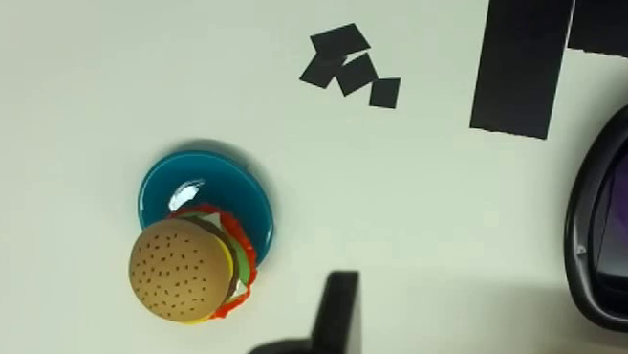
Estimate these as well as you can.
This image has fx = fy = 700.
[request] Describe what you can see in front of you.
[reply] A toy hamburger rests partly on a round teal dish on a pale surface. Four small black pieces lie in a cluster near the top, and wider black strips are at the upper right. A rounded black-rimmed object is cut off by the right edge, and a blurry dark shape, probably part of the gripper, shows at the bottom.
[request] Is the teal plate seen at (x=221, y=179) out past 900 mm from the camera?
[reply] No
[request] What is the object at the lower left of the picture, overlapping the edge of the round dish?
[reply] A toy hamburger
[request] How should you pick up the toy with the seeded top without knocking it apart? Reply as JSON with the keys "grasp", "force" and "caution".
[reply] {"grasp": "close the fingers around opposite sides of the toy", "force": "gentle", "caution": "it overlaps the dish, so lift it straight up to avoid dragging the dish along"}
